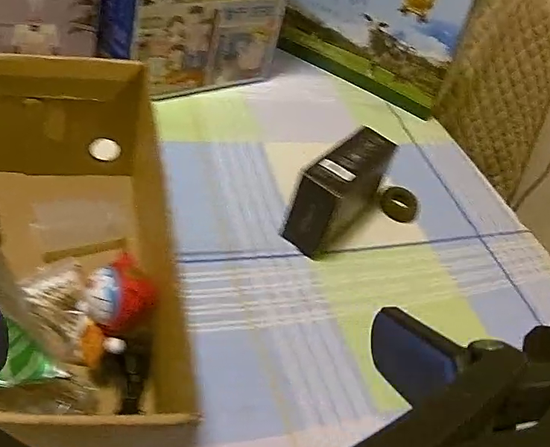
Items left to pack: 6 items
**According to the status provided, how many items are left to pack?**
6 items

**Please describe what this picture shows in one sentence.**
The picture shows a table covered with a plaid cloth in blue, green and white, on which there are an open cardboard box containing assorted items, a dark box and a dark ring-shaped object, with part of a black gripper visible at the lower right.

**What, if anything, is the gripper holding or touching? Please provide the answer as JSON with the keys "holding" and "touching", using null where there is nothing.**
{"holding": null, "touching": null}

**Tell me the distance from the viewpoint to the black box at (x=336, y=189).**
0.477 metres

